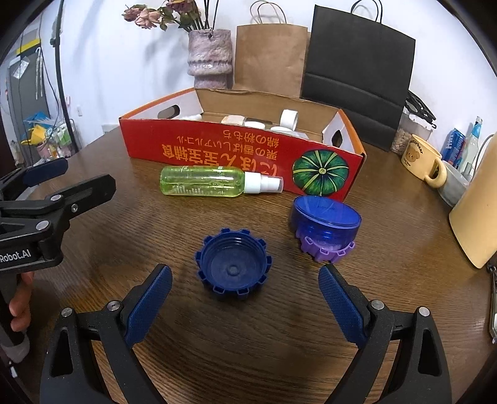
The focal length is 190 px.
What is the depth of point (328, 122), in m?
0.331
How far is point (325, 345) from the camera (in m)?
0.103
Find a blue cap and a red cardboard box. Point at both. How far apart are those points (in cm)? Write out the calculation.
Blue cap: at (233, 263), depth ≈ 14.4 cm
Red cardboard box: at (311, 166), depth ≈ 18.2 cm
Offset across the image ≈ 11.4 cm
Depth offset = 18.2 − 14.4 = 3.8 cm
Straight-line distance = √(offset across the image² + depth offset²) = √(11.4² + 3.8²) = 12.0 cm
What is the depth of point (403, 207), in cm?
21.7
